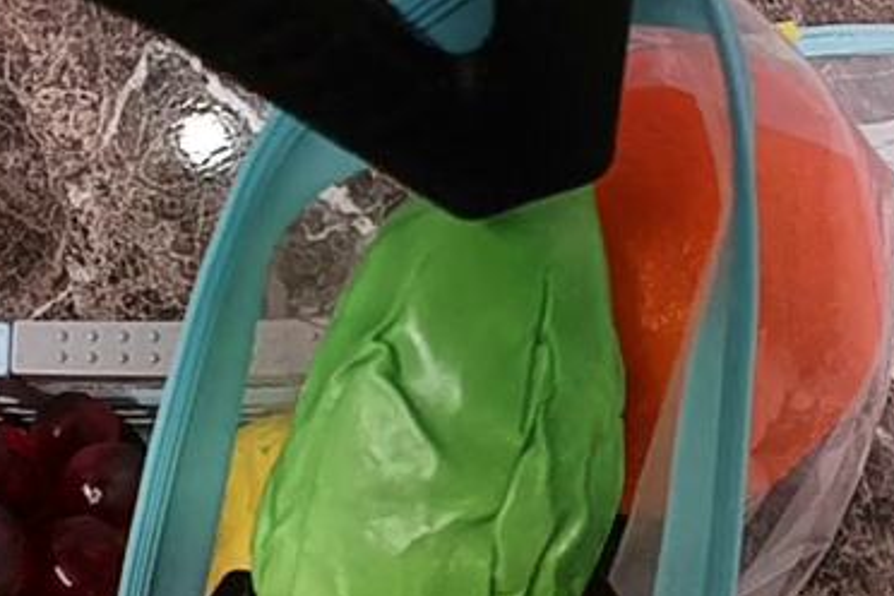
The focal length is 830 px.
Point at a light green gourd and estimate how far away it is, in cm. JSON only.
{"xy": [443, 493], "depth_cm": 7.2}
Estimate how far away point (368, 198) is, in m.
0.261
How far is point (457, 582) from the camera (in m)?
0.071
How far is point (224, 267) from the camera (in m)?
0.077
